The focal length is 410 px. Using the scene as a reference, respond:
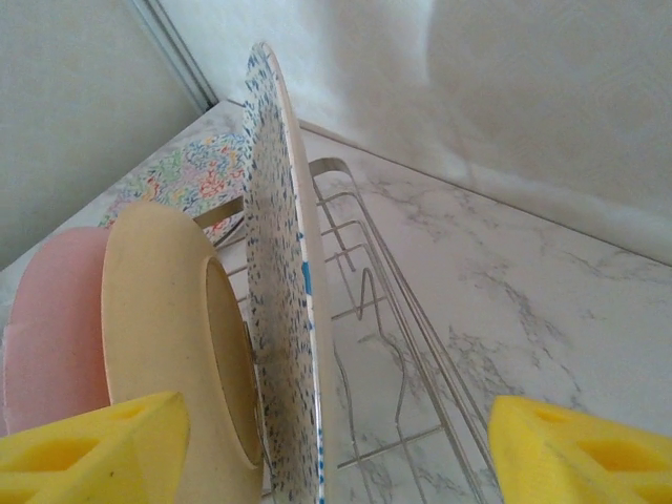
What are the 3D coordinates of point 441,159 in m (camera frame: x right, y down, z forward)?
(0.102, -0.093, 0.398)

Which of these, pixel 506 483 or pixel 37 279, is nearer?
pixel 506 483

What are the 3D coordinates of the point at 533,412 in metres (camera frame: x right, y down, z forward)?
(0.038, 0.030, 0.079)

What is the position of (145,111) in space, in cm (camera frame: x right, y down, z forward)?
(-33.8, -25.5, 72.8)

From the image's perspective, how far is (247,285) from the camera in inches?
16.50

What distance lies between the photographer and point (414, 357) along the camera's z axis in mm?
312

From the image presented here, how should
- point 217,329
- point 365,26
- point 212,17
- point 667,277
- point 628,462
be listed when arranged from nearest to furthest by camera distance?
1. point 628,462
2. point 217,329
3. point 667,277
4. point 365,26
5. point 212,17

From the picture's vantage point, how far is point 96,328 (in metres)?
0.17

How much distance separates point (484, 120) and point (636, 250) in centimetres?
14.9

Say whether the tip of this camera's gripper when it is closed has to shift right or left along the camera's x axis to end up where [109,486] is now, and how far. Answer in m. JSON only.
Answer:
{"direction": "left", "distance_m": 0.036}

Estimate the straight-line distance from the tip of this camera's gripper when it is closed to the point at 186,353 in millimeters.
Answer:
95

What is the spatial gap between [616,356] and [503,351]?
69 mm

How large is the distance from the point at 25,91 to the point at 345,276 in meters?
0.58

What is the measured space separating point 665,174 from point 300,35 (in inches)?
13.33

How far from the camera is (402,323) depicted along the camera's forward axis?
33.2cm

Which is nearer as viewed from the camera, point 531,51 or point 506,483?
point 506,483

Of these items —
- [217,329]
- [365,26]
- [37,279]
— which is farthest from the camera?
[365,26]

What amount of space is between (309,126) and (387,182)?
6.68 inches

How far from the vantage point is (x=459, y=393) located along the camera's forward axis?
28.6 centimetres

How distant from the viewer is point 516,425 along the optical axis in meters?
0.08

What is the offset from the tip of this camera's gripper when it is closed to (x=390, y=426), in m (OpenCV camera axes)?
(0.038, 0.084, 0.196)

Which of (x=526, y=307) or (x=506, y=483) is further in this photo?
(x=526, y=307)

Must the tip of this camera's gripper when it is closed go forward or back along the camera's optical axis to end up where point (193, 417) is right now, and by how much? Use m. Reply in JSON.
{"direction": "forward", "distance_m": 0.066}

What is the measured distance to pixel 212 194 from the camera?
520mm

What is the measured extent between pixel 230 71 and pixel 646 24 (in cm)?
55.6

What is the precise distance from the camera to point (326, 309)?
10.3 cm

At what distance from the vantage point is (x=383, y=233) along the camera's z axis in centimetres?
40.4
